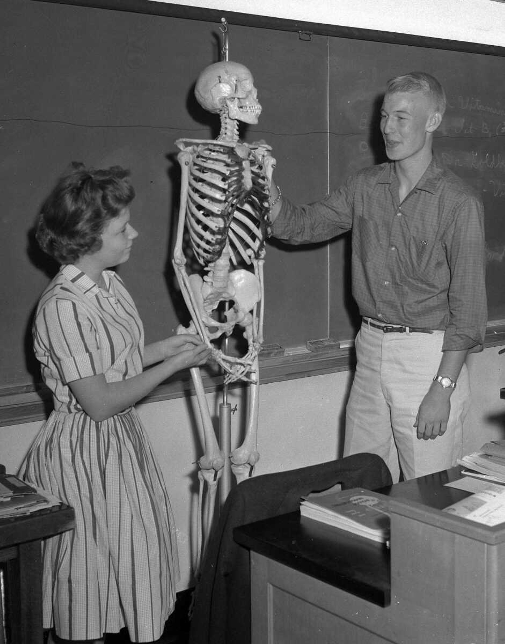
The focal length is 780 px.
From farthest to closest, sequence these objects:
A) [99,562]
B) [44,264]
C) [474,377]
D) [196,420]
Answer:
[474,377] > [196,420] > [44,264] > [99,562]

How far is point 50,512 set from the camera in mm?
1937

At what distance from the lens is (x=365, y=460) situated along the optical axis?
2238mm

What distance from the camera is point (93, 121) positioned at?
264 centimetres

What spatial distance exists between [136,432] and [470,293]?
1172mm

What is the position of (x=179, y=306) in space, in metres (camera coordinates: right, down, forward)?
(-0.27, -0.06, 2.91)

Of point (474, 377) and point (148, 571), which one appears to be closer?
point (148, 571)

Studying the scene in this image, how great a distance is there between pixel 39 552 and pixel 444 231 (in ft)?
5.36

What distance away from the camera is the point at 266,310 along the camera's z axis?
3170 millimetres

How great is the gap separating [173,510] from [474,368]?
1779 mm

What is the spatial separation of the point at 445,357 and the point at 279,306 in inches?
31.9

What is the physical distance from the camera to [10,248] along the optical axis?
2.53 meters

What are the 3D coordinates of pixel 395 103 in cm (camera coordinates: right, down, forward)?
(49, -75, 266)

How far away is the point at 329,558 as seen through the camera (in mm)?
1703

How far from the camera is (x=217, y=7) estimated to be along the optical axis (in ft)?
9.66

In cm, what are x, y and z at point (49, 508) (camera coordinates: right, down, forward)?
(-51, 47, 195)

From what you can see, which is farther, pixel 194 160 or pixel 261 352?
pixel 261 352

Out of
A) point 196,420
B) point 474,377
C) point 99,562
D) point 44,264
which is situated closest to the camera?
point 99,562

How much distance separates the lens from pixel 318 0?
3.29 meters

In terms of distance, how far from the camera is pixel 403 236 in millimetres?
2732

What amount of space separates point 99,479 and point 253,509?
17.8 inches

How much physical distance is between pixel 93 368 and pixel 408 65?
7.20 feet
